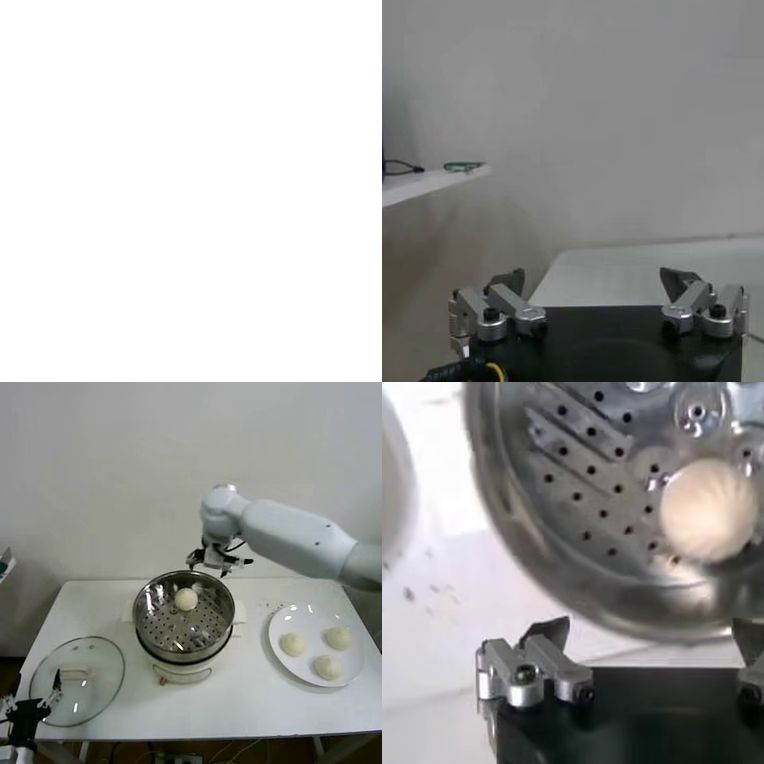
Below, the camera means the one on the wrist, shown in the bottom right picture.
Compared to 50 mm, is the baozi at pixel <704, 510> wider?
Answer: Yes.
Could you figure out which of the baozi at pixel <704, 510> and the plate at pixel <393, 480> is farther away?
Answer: plate
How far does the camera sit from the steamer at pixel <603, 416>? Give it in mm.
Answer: 311
